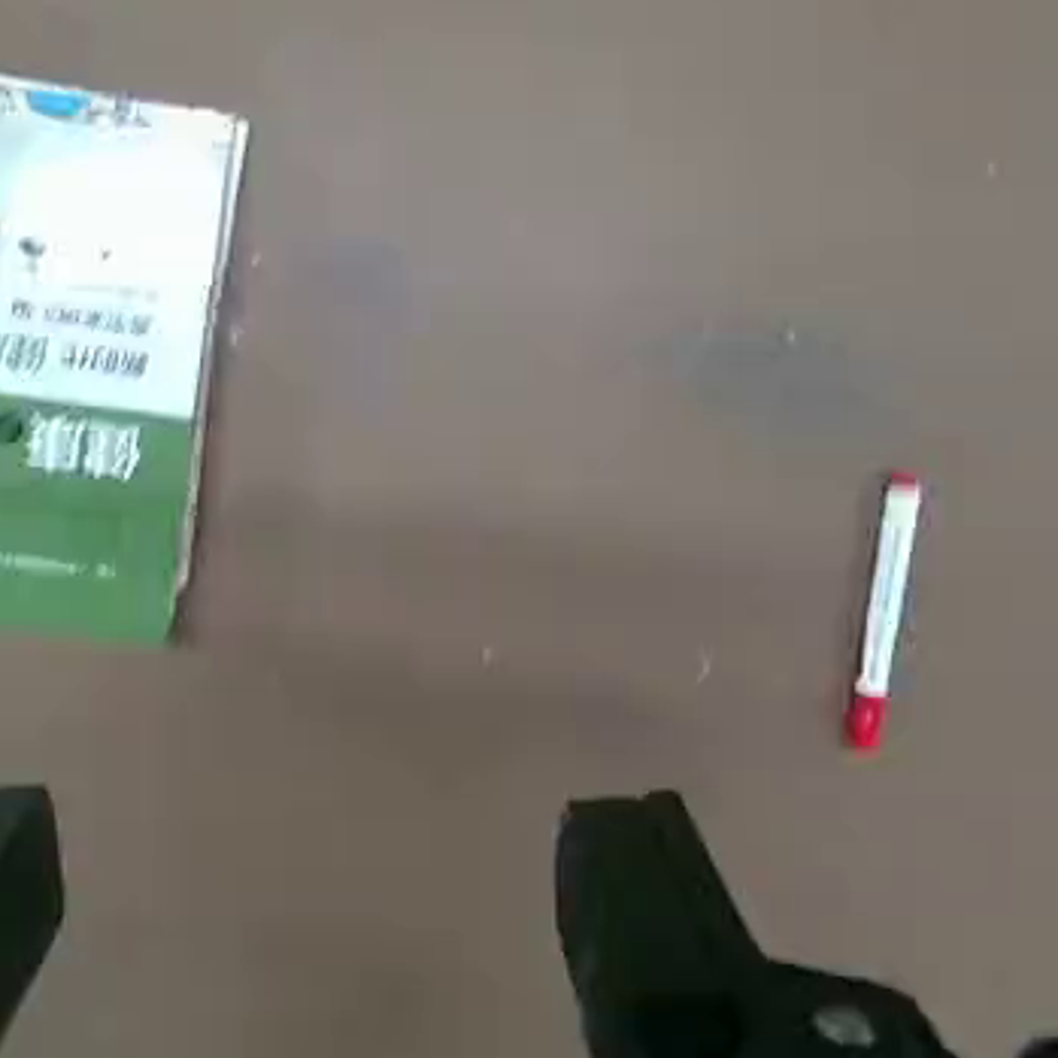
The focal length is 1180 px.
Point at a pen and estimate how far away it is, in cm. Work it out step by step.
Position in the image: (877, 610)
Opposite edges: (860, 750), (906, 475)
Span in the image = sqrt((906 - 860)^2 + (750 - 475)^2) = 279 px
True span ≈ 14.5 cm
Distance = focal length * true span / span in the image = 1180 * 14.5 / 279 = 61.3 cm
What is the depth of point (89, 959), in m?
0.626
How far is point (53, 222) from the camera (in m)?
0.559
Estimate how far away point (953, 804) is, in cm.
61.1
